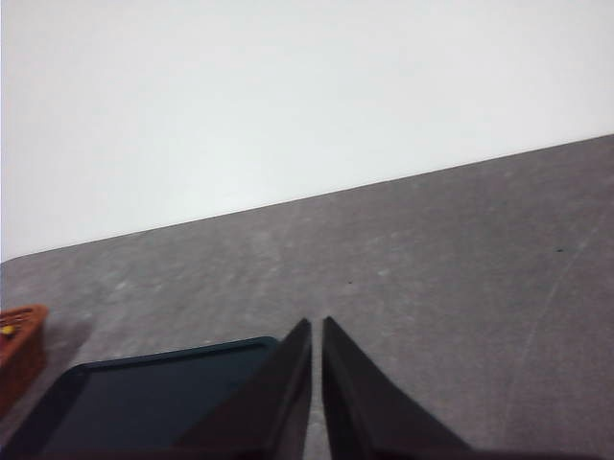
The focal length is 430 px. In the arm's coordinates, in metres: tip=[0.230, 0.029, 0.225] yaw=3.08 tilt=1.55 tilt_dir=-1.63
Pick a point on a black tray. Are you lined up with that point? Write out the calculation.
Black tray: at (144, 402)
Where the gripper would land, going straight down: below the picture
Error right in the picture ~ -0.233 m
Error up in the picture ~ 0.223 m
Picture right, in the arm's axes = (cos(yaw), sin(yaw)) = (cos(3.08), sin(3.08)) = (-0.998, 0.062)
Picture up, in the arm's axes = (-sin(yaw), cos(yaw)) = (-0.062, -0.998)
Move = error right * picture right + error up * picture up = -0.233 * (-0.998, 0.062) + 0.223 * (-0.062, -0.998) = (0.219, -0.237) m
Goal = tip + move = (0.230, 0.029) + (0.219, -0.237) = (0.449, -0.208) m
Distance to move = sqrt(0.219**2 + (-0.237)**2) = 0.323 m
Lined up (within 0.02 m)? 0.323 >= 0.02, so no
